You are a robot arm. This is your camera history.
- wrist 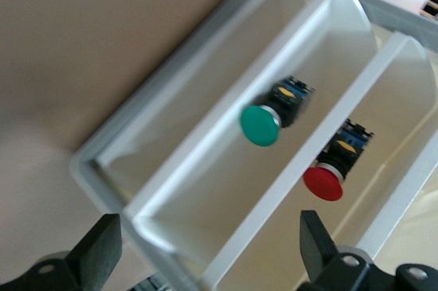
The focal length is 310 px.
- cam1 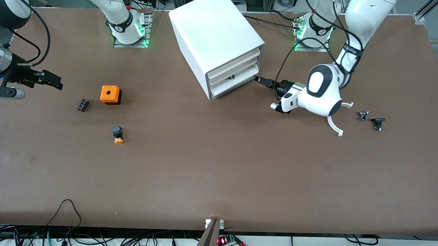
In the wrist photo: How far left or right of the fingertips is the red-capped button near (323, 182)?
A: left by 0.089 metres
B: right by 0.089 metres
B
